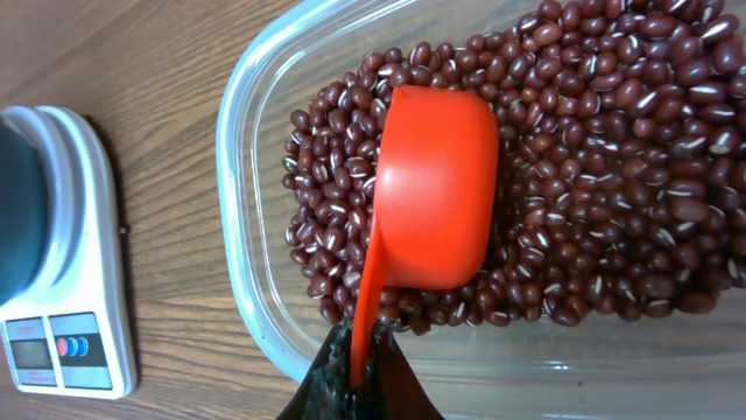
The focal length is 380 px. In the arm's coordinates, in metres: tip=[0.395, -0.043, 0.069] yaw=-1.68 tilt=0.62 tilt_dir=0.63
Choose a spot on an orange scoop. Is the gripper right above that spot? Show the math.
Orange scoop: pixel (436, 176)
Where the gripper would land: (402, 323)
Offset right in the picture ≈ 0.017 m
Offset up in the picture ≈ 0.042 m
Picture right, in the arm's axes = (cos(yaw), sin(yaw)) = (cos(-1.68), sin(-1.68)) = (-0.109, -0.994)
Picture up, in the arm's axes = (-sin(yaw), cos(yaw)) = (0.994, -0.109)
Move = offset right × picture right + offset up × picture up = 0.017 × (-0.109, -0.994) + 0.042 × (0.994, -0.109) = (0.040, -0.021) m
Goal = tip + move = (0.395, -0.043) + (0.040, -0.021) = (0.435, -0.064) m
Length of the move = √(0.040² + (-0.021)²) = 0.045 m
Lined up (within 0.02 m)? 0.045 ≥ 0.02, so no
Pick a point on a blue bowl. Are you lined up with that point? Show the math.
Blue bowl: pixel (21, 174)
Where the gripper would land: (402, 323)
Offset right in the picture ≈ -0.249 m
Offset up in the picture ≈ 0.057 m
Picture right, in the arm's axes = (cos(yaw), sin(yaw)) = (cos(-1.68), sin(-1.68)) = (-0.109, -0.994)
Picture up, in the arm's axes = (-sin(yaw), cos(yaw)) = (0.994, -0.109)
Move = offset right × picture right + offset up × picture up = -0.249 × (-0.109, -0.994) + 0.057 × (0.994, -0.109) = (0.084, 0.241) m
Goal = tip + move = (0.395, -0.043) + (0.084, 0.241) = (0.479, 0.198) m
Length of the move = √(0.084² + 0.241²) = 0.255 m
Lined up (within 0.02 m)? 0.255 ≥ 0.02, so no
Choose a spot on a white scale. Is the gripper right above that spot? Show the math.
White scale: pixel (63, 320)
Where the gripper would land: (402, 323)
Offset right in the picture ≈ -0.277 m
Offset up in the picture ≈ -0.044 m
Picture right, in the arm's axes = (cos(yaw), sin(yaw)) = (cos(-1.68), sin(-1.68)) = (-0.109, -0.994)
Picture up, in the arm's axes = (-sin(yaw), cos(yaw)) = (0.994, -0.109)
Move = offset right × picture right + offset up × picture up = -0.277 × (-0.109, -0.994) + (-0.044) × (0.994, -0.109) = (-0.014, 0.280) m
Goal = tip + move = (0.395, -0.043) + (-0.014, 0.280) = (0.381, 0.237) m
Length of the move = √((-0.014)² + 0.280²) = 0.280 m
Lined up (within 0.02 m)? 0.280 ≥ 0.02, so no
